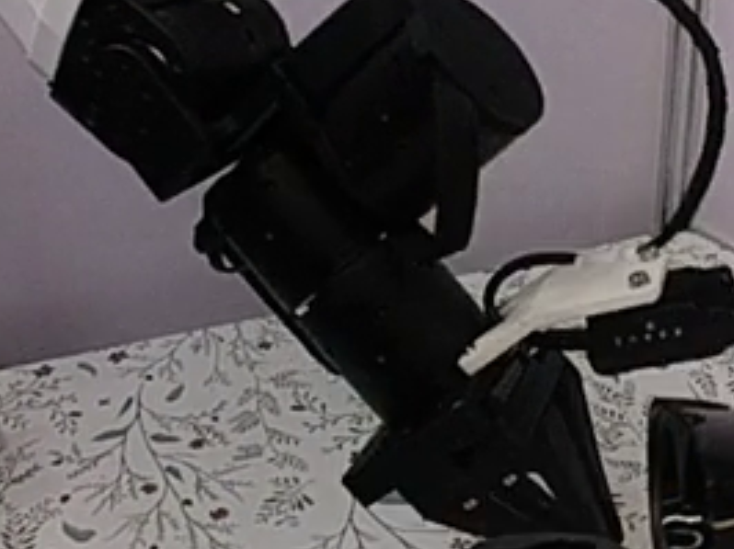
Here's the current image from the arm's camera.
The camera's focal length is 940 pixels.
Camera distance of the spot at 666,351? About 0.299 m
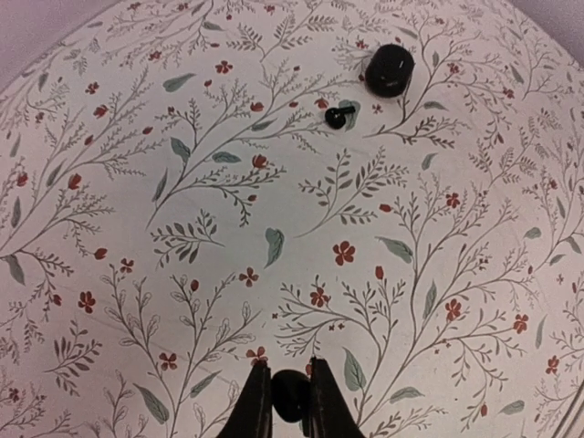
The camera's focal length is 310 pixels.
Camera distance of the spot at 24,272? About 0.199 m
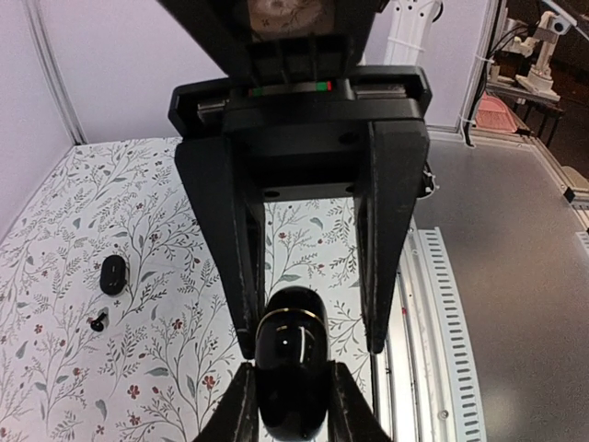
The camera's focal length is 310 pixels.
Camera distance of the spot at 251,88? About 0.108 m
